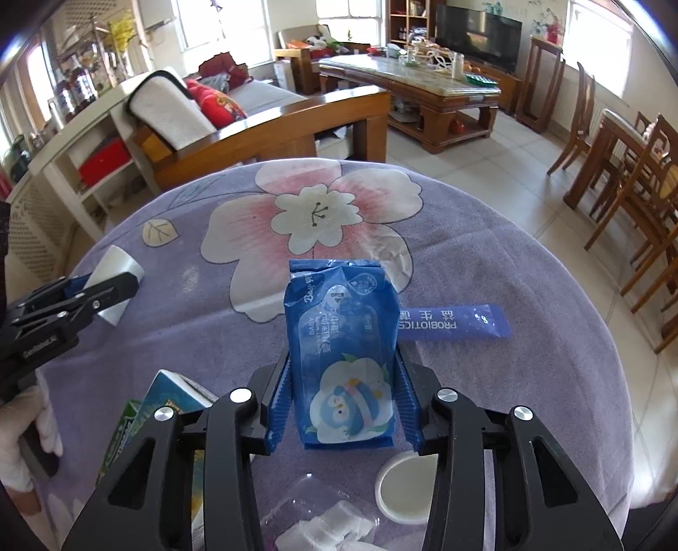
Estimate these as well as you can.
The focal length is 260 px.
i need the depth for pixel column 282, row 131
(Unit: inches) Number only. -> 27.8
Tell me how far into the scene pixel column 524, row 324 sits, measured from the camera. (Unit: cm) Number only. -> 12.8
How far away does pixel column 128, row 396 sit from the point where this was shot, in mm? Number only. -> 121
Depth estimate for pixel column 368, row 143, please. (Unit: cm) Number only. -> 92.0
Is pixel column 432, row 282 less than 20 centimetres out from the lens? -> yes
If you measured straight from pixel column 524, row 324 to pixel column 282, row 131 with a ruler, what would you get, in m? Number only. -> 0.819
